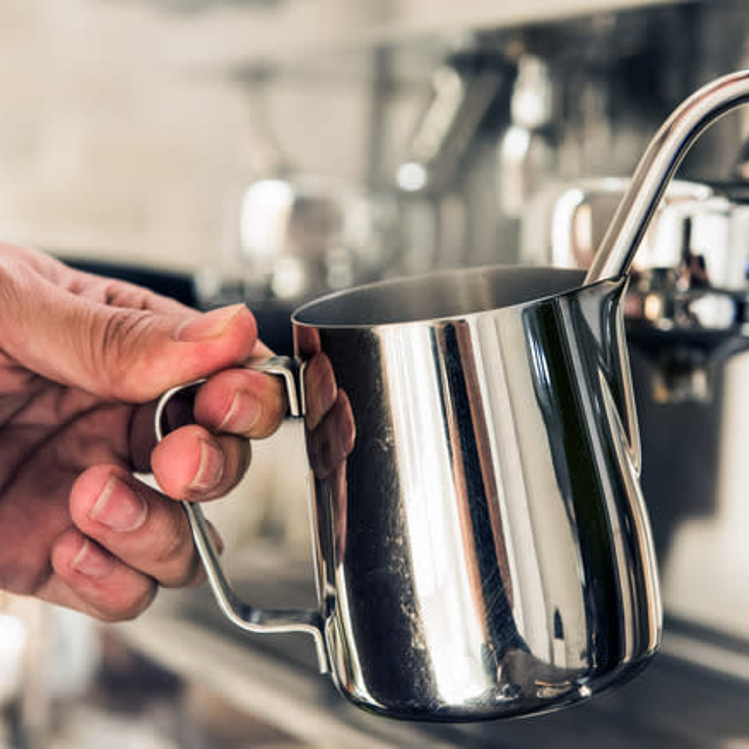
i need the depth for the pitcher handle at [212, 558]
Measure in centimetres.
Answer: 47.9 cm.
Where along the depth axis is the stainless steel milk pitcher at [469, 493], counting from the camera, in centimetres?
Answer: 41.9 cm.
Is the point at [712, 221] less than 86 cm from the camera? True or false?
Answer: True.
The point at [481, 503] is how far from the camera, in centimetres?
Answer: 41.8 cm.
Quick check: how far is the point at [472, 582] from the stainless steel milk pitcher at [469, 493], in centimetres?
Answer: 2.1 cm.
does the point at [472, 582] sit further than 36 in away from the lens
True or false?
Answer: False.
